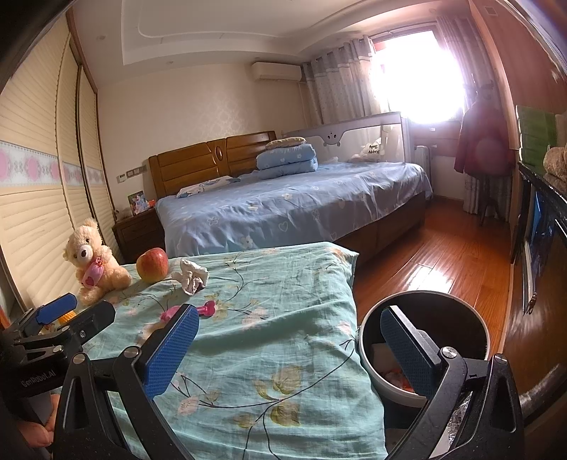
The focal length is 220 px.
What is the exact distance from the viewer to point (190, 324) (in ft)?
0.332

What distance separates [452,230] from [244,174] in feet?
8.023

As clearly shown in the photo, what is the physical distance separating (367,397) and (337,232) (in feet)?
2.638

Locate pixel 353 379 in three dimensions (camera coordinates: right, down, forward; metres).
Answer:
(0.069, 0.145, 0.193)

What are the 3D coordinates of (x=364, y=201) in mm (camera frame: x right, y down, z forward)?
(371, -205, 1009)

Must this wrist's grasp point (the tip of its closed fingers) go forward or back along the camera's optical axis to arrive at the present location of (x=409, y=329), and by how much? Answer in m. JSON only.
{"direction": "back", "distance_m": 0.049}

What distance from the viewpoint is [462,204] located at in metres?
1.858

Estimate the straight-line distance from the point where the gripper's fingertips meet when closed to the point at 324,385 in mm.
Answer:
130

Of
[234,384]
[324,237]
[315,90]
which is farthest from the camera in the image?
[315,90]

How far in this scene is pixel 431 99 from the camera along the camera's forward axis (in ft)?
5.440

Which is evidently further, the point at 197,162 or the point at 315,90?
the point at 315,90

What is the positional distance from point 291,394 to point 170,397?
149 mm

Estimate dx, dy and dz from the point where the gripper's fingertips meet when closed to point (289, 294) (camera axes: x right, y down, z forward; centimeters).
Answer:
(0.2, 4.9, 23.1)

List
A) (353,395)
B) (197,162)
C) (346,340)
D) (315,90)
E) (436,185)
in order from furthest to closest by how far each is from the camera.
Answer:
(315,90) → (197,162) → (436,185) → (346,340) → (353,395)

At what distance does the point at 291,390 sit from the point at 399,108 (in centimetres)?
289.6

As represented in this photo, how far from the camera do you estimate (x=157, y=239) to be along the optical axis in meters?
2.031

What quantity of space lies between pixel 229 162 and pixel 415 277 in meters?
2.463

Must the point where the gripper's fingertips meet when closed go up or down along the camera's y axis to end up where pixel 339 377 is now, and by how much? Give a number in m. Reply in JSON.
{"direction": "down", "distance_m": 0.105}

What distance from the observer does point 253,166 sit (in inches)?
110.16

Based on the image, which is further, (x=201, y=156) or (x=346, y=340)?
(x=201, y=156)

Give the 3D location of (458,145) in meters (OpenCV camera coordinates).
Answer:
(1.597, -0.918, 1.421)

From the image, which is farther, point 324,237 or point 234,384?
point 324,237

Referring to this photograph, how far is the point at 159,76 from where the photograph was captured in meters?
1.828

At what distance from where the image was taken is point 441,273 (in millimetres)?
1015

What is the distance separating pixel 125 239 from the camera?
1.818 m

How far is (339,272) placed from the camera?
1.317ft

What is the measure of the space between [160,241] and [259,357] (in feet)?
7.380
